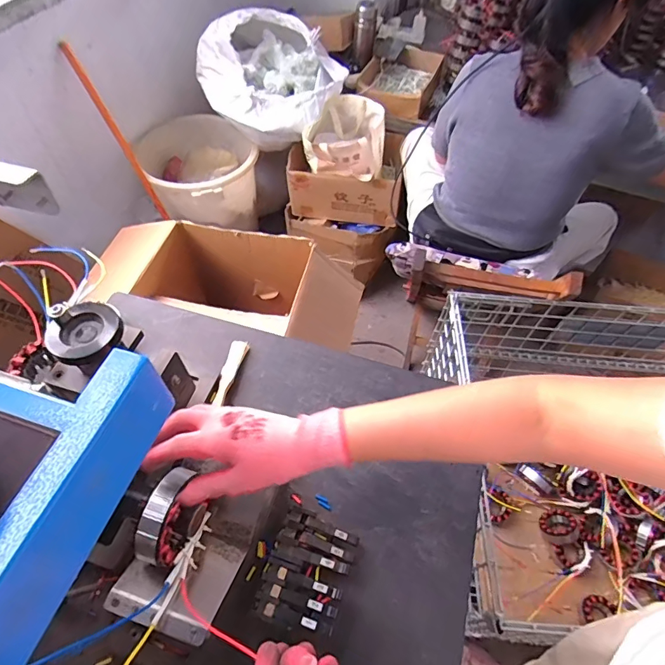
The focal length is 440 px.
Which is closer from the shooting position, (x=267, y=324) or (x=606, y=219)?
(x=267, y=324)

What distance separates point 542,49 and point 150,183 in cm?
107.8

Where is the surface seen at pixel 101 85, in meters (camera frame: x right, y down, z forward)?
(-0.712, -0.761, 1.343)

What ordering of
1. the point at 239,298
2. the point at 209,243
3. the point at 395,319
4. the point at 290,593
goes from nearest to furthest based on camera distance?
the point at 290,593, the point at 209,243, the point at 239,298, the point at 395,319

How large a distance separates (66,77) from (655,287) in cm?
184.0

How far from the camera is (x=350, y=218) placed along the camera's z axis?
145.1cm

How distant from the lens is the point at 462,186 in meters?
1.008

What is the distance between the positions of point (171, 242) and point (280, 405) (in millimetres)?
747

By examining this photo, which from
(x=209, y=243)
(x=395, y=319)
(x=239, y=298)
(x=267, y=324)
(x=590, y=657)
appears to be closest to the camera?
(x=590, y=657)

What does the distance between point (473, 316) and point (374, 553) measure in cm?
62.0

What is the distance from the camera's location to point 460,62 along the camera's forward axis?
1.331m

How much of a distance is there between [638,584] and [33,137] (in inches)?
73.62

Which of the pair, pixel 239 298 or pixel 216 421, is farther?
pixel 239 298

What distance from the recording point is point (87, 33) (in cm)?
122.3

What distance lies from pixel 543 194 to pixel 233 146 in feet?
3.562

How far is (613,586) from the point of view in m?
1.001

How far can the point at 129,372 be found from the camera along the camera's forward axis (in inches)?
7.71

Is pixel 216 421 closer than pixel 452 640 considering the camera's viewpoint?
Yes

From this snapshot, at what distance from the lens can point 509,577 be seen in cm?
104.2

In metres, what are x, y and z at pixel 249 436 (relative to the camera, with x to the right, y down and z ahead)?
(-0.070, 0.088, 0.368)

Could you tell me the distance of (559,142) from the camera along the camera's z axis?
84.9 cm

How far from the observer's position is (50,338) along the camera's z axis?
372mm

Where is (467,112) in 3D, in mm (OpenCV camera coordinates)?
(282, -460, 911)
